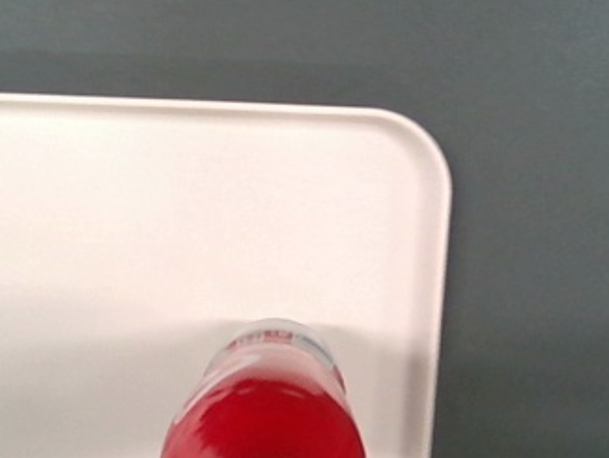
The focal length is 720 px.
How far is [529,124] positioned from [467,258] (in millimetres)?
64

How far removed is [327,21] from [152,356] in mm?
168

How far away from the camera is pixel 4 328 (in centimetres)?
32.8

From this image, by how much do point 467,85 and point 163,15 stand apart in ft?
0.443

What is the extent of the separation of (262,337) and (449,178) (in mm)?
121

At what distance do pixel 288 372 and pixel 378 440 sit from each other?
0.160 meters

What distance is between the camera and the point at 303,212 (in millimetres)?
322

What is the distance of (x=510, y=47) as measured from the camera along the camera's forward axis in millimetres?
317

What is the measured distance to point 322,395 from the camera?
180 millimetres

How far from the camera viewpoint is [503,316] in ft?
1.073

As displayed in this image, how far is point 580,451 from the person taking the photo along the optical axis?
0.332 m

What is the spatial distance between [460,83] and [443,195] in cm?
4.9

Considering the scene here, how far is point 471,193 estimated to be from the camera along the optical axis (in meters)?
0.323

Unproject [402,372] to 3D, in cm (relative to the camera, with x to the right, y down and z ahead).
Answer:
(4.5, 6.6, 32.7)

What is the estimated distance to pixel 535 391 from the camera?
12.99 inches

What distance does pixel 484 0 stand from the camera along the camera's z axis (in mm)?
315

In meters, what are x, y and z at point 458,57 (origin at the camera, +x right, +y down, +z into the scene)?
(0.066, -0.073, 0.318)

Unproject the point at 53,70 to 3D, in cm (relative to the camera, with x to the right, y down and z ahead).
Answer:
(-11.1, -6.9, 32.0)
